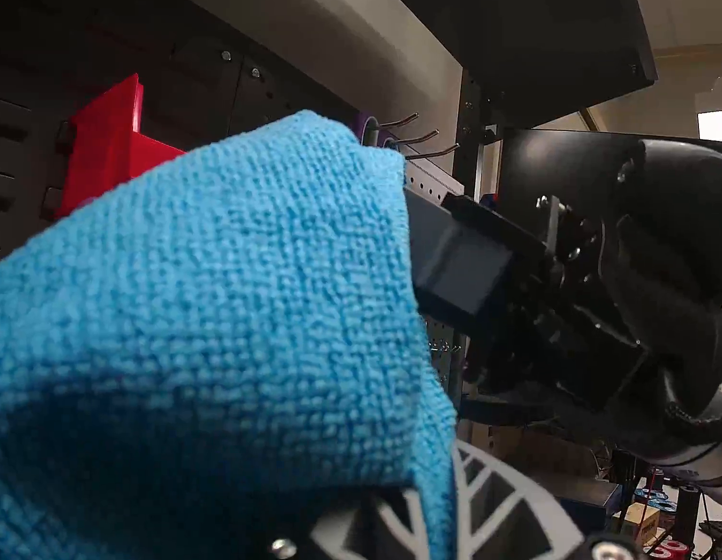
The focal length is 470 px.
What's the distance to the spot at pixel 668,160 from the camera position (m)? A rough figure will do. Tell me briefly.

The spot at pixel 668,160 sits 0.14 m from the camera.

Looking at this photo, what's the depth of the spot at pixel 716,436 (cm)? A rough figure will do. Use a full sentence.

The range from the camera to the spot at pixel 716,436 is 11 cm.

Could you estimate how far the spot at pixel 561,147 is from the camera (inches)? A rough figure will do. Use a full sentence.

The z-distance from the camera to the spot at pixel 561,147 is 23 in.

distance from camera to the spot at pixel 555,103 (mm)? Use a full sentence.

The distance from the camera to the spot at pixel 555,103 is 811 mm.

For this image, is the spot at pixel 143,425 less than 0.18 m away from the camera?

Yes

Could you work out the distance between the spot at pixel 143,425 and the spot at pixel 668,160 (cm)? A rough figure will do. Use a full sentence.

The distance separating the spot at pixel 143,425 and the spot at pixel 668,160 is roughly 17 cm.

